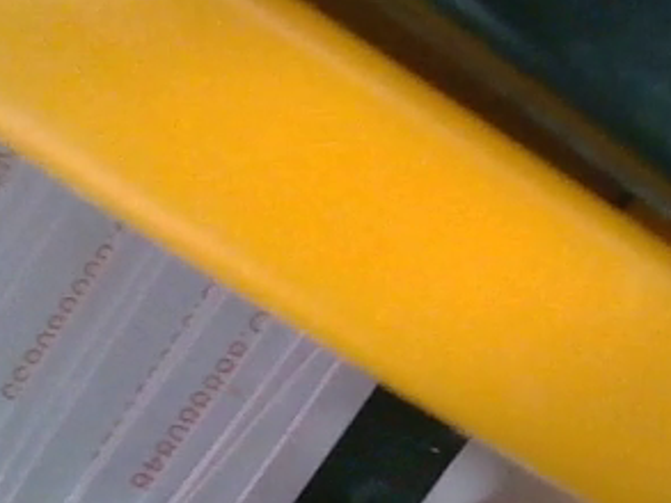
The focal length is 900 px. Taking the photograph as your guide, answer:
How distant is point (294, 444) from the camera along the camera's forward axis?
4.18 inches

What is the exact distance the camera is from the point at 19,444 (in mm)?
107

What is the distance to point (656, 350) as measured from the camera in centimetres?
3.8

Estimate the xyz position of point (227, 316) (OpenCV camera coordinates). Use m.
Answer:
(-0.012, 0.007, 0.102)

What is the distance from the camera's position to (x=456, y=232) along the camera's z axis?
0.125 ft

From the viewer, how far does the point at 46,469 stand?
10.7cm

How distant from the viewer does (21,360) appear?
4.12 inches

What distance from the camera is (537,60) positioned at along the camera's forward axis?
3.5 cm

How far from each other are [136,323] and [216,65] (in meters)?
0.07

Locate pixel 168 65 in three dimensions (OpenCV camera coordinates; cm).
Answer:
(-0.7, -0.8, 3.8)

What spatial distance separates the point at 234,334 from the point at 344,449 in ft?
0.06

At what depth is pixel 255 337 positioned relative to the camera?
0.10 m

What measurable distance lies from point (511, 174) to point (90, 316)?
0.07 meters

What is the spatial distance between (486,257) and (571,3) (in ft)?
0.04

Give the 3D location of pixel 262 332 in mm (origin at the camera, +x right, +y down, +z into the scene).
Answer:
(-8, 9, 102)

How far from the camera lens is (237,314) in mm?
102

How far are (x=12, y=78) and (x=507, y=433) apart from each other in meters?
0.03
